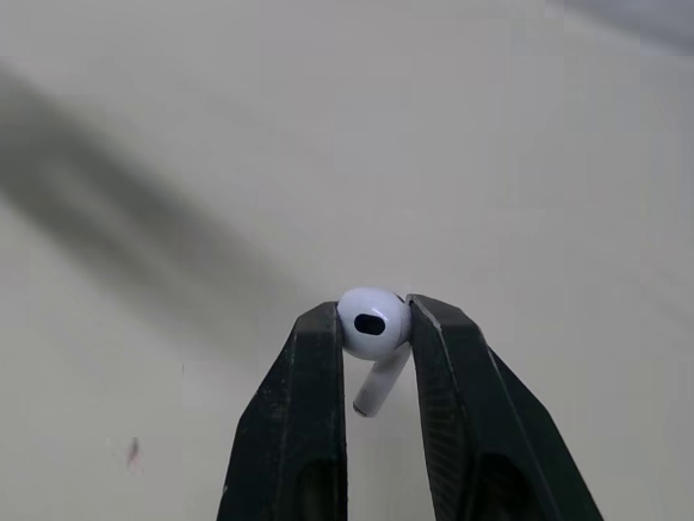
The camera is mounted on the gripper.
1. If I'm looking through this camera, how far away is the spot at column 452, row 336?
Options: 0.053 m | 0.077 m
0.077 m
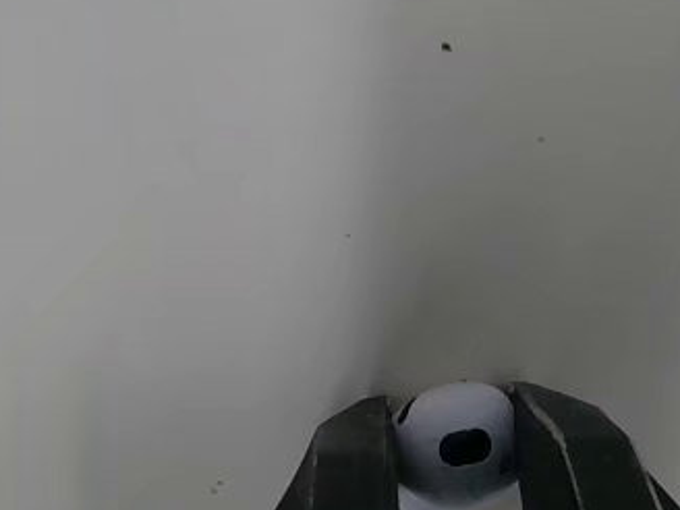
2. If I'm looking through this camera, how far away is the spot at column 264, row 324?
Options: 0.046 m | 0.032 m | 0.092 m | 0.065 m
0.092 m
